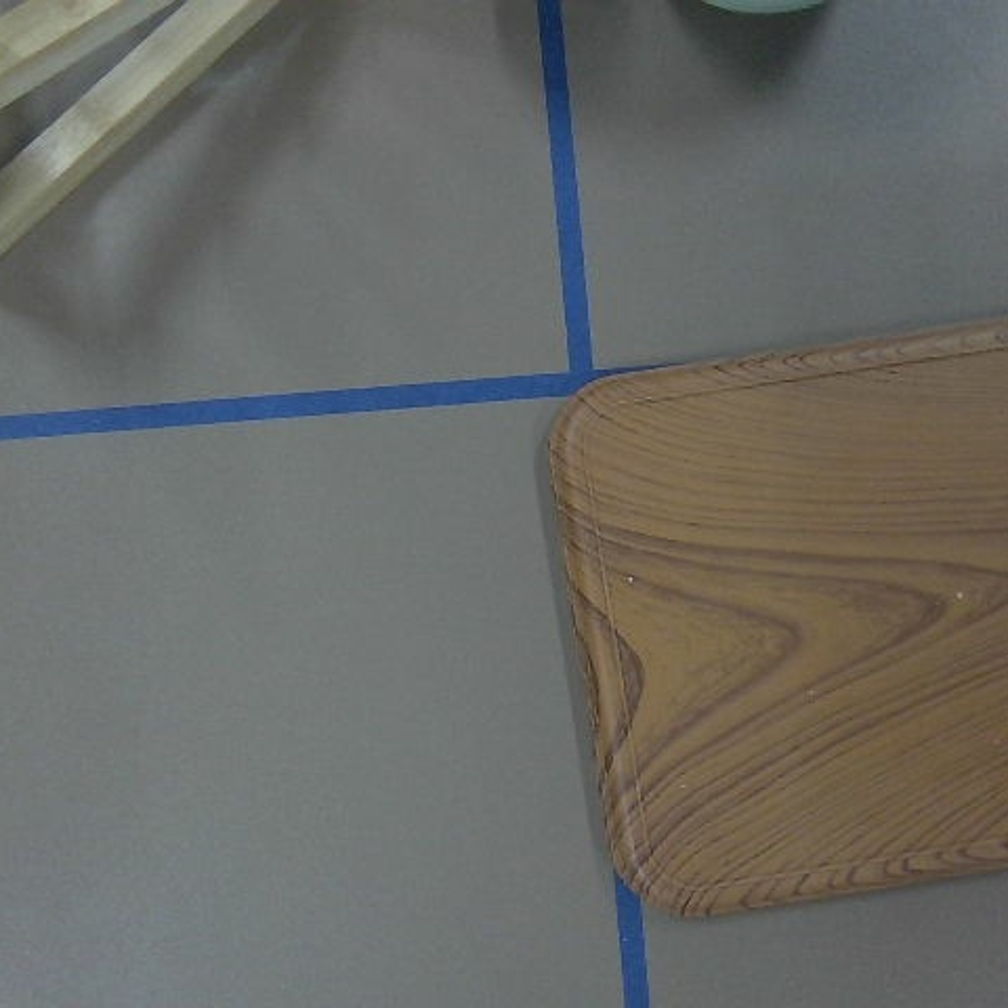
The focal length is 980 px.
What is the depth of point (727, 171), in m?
0.414
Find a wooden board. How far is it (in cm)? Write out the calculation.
Position in the image: (864, 561)
Edge pixels: (847, 345), (926, 878)
Size in the image = sqrt((926 - 847)**2 + (878 - 345)**2) = 539 px
Actual size ~ 21.3 cm
Distance = focal length * actual size / size in the image = 980 * 21.3 / 539 = 38.7 cm
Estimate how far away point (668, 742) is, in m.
0.385
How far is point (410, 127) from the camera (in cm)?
41.6
